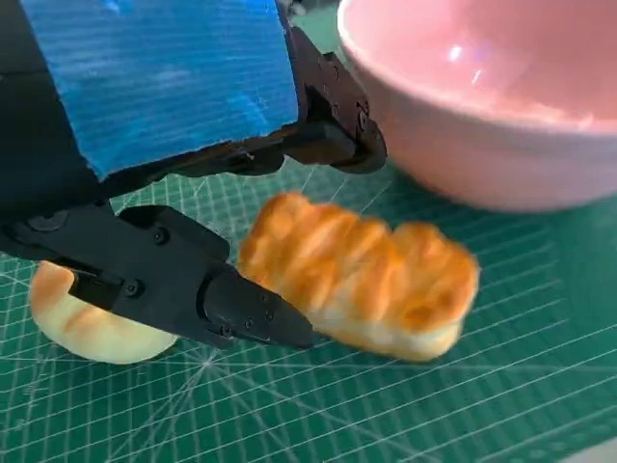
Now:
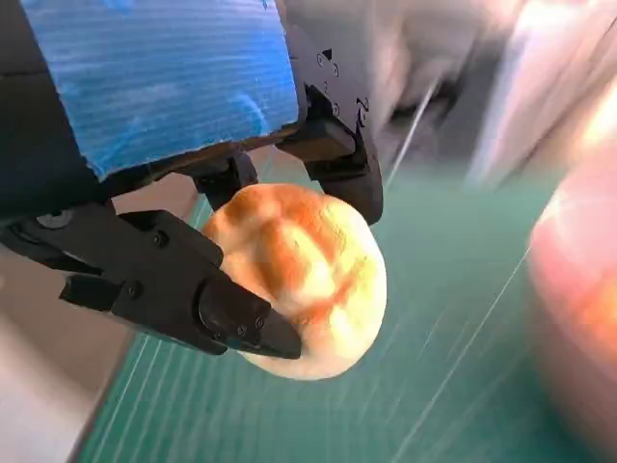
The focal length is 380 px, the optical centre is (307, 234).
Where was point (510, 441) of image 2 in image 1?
[377, 204]
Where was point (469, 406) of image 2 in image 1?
[342, 189]
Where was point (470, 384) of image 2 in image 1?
[342, 172]
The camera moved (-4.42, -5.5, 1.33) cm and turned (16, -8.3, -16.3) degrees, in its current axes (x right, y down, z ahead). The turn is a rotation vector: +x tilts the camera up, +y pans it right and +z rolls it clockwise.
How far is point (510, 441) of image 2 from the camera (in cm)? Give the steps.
Same point in image 1: (377, 204)
Lens distortion: small
Without the rotation = (377, 204) rotated by (-16, 8.3, 16.3) degrees = (428, 342)
Disparity in y = 342 - 441 = -99 px
Pixels from centre = 342 - 234 = 108 px
Depth = (focal length × move down - pixels from centre × move ahead) / disparity = (380 × (-5.5) - 108 × 1.33) / (-99) = (-2090 - 143.64) / (-99) = -2233.64 / (-99) = 22.6 cm
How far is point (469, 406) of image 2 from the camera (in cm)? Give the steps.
Same point in image 1: (342, 189)
Lens distortion: small
Without the rotation = (342, 189) rotated by (-16, 8.3, 16.3) degrees = (395, 315)
Disparity in y = 315 - 406 = -91 px
Pixels from centre = 315 - 234 = 81 px
Depth = (focal length × move down - pixels from centre × move ahead) / disparity = (380 × (-5.5) - 81 × 1.33) / (-91) = (-2090 - 107.73) / (-91) = -2197.73 / (-91) = 24.2 cm
